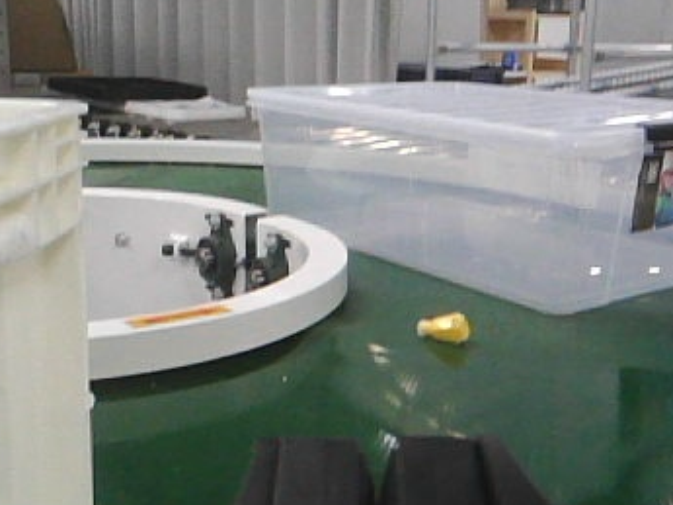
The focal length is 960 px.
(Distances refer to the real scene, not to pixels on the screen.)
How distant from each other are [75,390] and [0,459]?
55 mm

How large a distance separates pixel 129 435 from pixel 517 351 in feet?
1.07

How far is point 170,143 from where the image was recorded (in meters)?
1.83

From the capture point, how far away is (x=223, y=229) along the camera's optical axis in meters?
1.18

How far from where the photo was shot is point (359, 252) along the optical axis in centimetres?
112.4

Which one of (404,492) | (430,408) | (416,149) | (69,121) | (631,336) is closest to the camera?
(404,492)

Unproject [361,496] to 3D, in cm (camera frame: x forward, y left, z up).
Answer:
(10.5, -0.3, -2.6)

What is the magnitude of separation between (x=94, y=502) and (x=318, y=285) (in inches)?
13.46

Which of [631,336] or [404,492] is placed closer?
[404,492]

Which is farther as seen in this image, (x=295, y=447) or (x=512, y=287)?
(x=512, y=287)

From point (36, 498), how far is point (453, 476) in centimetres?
37.7

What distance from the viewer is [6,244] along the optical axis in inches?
14.34

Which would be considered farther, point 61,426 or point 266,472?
point 61,426

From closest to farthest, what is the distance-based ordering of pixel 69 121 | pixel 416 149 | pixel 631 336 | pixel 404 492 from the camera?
pixel 404 492 < pixel 69 121 < pixel 631 336 < pixel 416 149

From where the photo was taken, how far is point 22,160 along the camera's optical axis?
0.37 meters

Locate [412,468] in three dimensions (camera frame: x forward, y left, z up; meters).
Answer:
(0.109, -0.008, -0.024)

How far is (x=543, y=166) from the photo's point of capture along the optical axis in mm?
872

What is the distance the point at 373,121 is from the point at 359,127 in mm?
31

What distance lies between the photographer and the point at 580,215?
869 millimetres

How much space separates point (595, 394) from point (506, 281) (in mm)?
251

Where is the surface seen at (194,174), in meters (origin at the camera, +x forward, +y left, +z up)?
(1.699, 0.247, 0.134)

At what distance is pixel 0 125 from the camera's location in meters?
0.35

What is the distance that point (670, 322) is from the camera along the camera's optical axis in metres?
0.88
